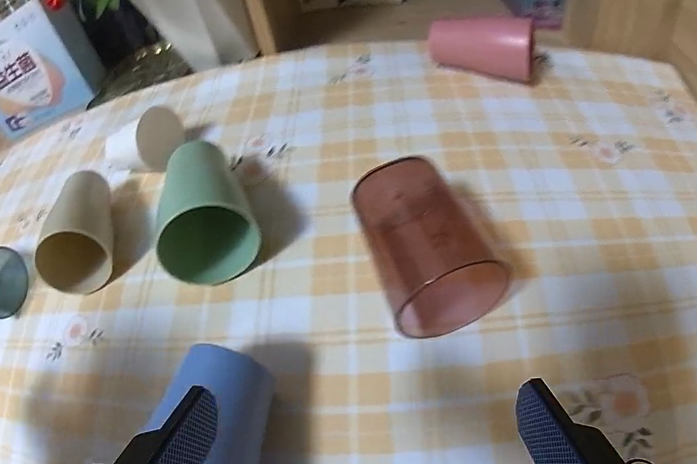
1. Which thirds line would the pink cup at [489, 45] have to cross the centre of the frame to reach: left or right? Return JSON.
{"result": "left"}
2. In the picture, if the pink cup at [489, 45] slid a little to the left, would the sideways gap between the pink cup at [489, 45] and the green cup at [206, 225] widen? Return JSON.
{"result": "no"}
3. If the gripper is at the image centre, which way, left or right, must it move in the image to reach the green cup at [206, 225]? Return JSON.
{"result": "left"}
